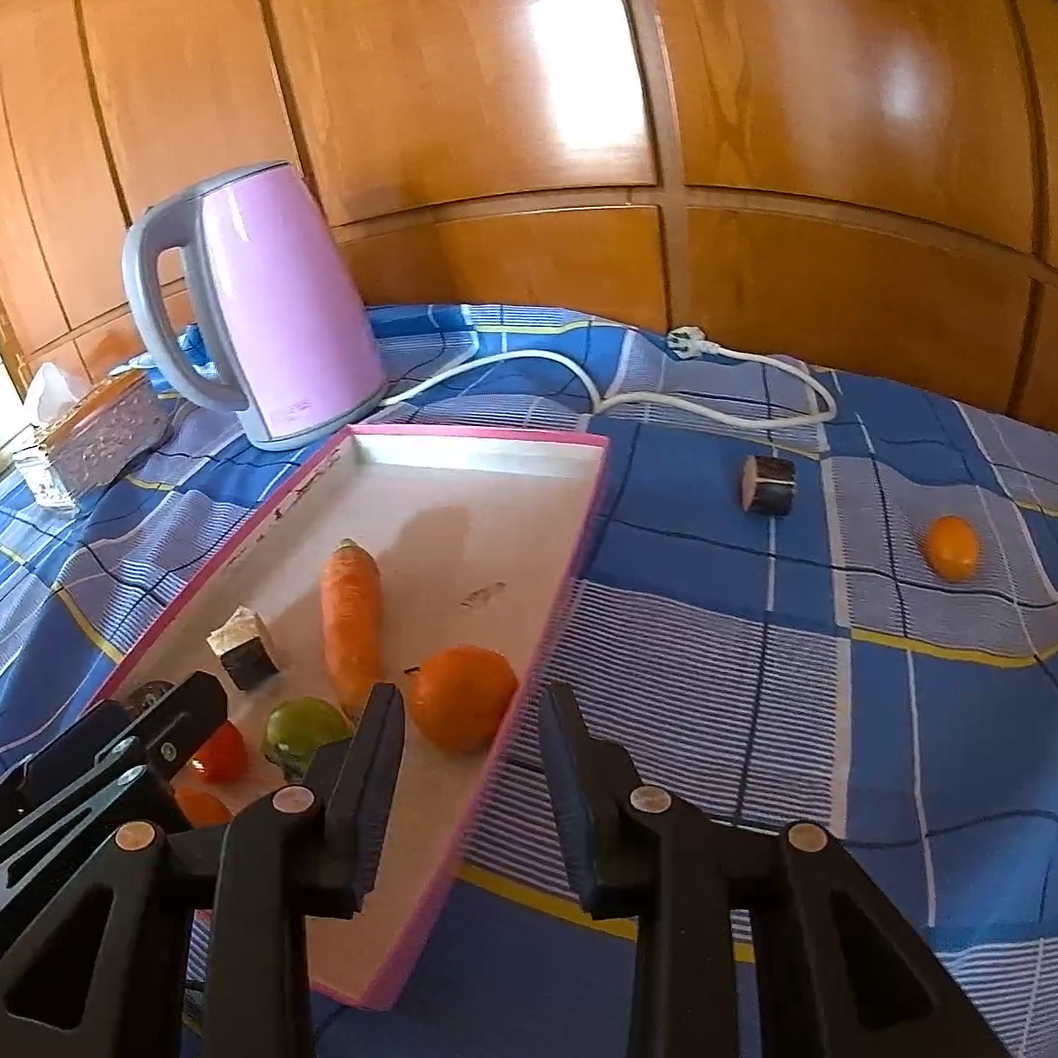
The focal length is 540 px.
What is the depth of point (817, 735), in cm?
17.3
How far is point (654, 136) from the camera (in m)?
0.337
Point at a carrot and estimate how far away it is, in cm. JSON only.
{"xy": [353, 605], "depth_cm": 23.3}
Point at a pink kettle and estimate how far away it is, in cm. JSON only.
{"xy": [276, 302], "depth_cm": 35.6}
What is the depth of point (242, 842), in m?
0.065
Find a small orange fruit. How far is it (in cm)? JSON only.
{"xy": [464, 687], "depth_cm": 18.1}
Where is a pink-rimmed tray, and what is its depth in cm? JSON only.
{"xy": [469, 518], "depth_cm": 30.7}
